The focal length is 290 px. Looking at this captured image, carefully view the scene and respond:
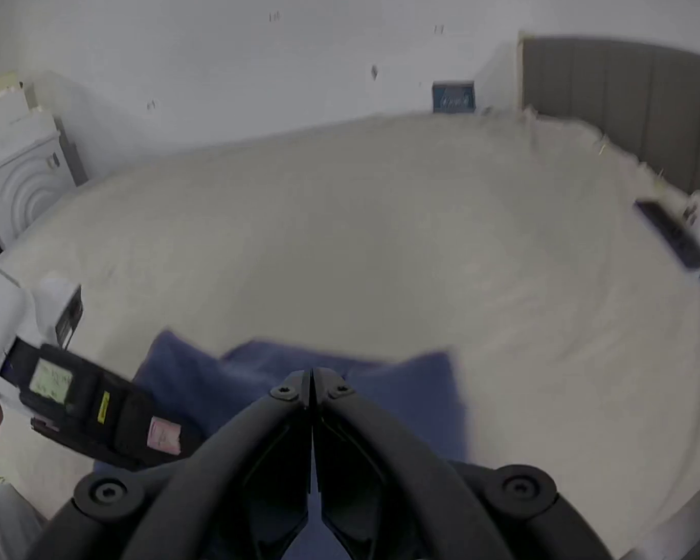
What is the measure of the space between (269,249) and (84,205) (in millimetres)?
852

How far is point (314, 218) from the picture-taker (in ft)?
1.30

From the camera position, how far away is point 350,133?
0.76 metres

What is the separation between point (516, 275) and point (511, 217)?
0.11 metres

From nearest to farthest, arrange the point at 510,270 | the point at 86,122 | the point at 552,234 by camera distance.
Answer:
the point at 510,270, the point at 552,234, the point at 86,122

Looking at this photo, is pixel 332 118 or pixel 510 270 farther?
pixel 332 118

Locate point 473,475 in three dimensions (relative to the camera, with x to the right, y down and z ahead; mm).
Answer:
(32, 50, 60)

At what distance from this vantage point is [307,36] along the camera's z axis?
79.6 cm

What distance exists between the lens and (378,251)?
329 mm

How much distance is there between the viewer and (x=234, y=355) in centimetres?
22.7

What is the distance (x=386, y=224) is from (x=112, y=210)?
68.3 centimetres

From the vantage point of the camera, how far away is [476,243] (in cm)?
31.9

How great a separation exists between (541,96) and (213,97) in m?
1.24

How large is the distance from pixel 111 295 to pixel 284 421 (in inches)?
14.91

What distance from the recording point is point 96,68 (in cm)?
73.9

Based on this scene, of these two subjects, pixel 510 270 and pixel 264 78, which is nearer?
pixel 510 270

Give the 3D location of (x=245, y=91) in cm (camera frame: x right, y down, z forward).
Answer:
(-39.9, -73.3, 92.4)

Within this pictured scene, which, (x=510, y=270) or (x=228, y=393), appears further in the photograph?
(x=510, y=270)

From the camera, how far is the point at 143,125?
966 mm

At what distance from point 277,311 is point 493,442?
218 millimetres

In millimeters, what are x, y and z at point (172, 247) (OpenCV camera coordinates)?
(-266, -44, 381)

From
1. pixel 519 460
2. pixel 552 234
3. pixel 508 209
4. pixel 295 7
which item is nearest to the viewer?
pixel 519 460

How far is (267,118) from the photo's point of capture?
1.00 meters
